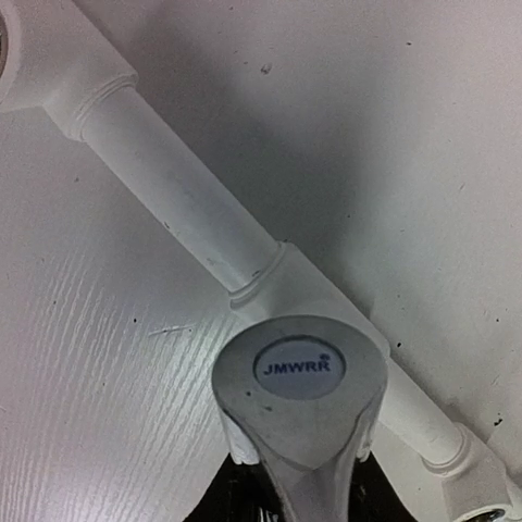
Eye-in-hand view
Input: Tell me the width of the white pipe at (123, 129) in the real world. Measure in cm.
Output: 2.4
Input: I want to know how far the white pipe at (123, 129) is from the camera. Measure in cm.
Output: 10.7
